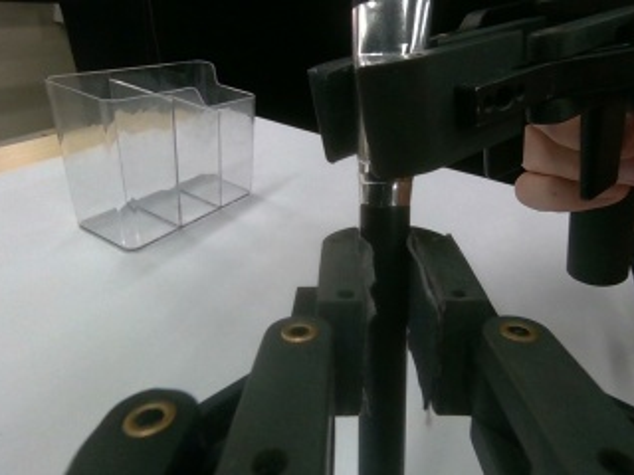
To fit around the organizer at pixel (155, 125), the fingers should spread 13.0 cm.
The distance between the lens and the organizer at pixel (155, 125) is 25.8 cm.
